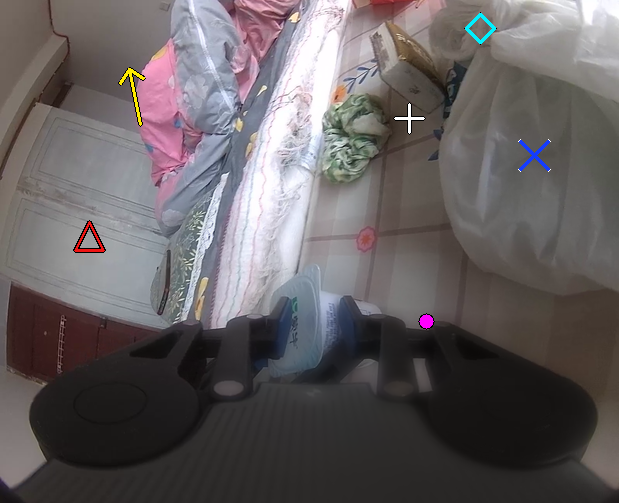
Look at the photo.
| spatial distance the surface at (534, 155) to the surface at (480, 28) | 5.2 cm |
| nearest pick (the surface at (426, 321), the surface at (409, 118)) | the surface at (426, 321) |
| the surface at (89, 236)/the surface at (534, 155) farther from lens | the surface at (89, 236) |
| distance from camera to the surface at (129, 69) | 224.5 cm |
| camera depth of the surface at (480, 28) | 7.2 cm |
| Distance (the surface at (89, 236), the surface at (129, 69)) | 181.0 cm |
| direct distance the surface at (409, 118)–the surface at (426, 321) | 16.4 cm |
